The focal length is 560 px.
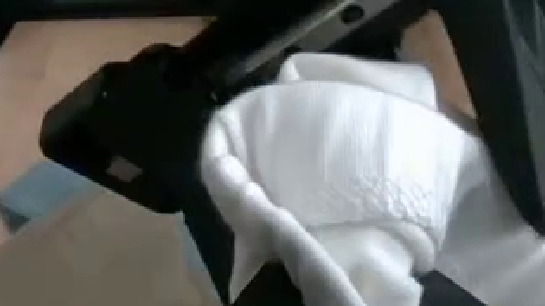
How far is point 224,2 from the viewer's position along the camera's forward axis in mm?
148

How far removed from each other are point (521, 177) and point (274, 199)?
0.058 metres

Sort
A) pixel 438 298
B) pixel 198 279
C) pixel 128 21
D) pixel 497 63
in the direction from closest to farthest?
pixel 438 298, pixel 497 63, pixel 198 279, pixel 128 21

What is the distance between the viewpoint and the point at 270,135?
0.319ft

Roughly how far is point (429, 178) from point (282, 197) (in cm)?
2.6

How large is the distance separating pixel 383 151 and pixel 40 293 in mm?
230

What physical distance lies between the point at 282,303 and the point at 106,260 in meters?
0.203

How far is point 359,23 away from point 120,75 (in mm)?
64

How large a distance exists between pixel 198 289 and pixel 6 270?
0.322 ft

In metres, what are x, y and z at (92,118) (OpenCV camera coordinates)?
(-0.048, -0.009, 0.154)

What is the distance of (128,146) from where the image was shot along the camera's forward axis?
158 millimetres

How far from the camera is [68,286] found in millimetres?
264

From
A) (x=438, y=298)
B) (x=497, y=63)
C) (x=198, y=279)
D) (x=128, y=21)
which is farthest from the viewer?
(x=128, y=21)

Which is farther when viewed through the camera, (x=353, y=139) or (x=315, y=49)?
(x=315, y=49)

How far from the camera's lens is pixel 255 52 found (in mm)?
152

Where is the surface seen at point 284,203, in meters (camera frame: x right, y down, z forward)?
(0.002, 0.008, 0.092)

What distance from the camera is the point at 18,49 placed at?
0.558 metres

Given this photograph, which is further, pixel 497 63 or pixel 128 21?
pixel 128 21

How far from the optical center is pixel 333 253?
86 mm

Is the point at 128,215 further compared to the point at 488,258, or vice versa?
the point at 128,215

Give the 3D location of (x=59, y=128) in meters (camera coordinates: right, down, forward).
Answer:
(-0.058, -0.007, 0.159)

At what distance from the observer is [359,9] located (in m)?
0.147

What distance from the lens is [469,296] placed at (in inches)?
3.07
